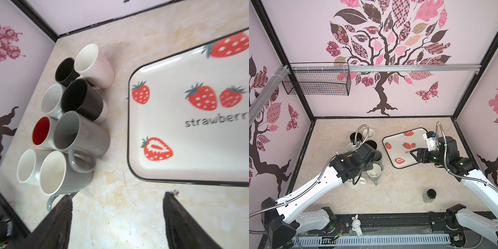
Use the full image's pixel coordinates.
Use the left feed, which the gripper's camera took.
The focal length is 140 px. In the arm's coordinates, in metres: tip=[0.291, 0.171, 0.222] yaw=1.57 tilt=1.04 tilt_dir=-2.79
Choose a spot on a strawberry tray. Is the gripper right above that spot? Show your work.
Strawberry tray: at (182, 65)
Where the gripper would land: (173, 198)
Offset right in the image: about 0.071 m
Offset up in the image: about 0.256 m
Image right, in the arm's axes = (cos(yaw), sin(yaw)) = (cos(1.57), sin(1.57)) = (0.001, 1.000)
Image up, in the arm's axes = (-sin(yaw), cos(yaw)) = (-1.000, 0.001)
Move = offset right * image right + offset up * image up = 0.071 * (0.001, 1.000) + 0.256 * (-1.000, 0.001) = (-0.256, 0.071) m
Target = tip + move = (0.291, 0.171) + (-0.256, 0.071) = (0.035, 0.242) m
Distance to move = sqrt((-0.256)^2 + 0.071^2) = 0.266 m
Lined up (within 0.02 m)? 0.266 >= 0.02, so no
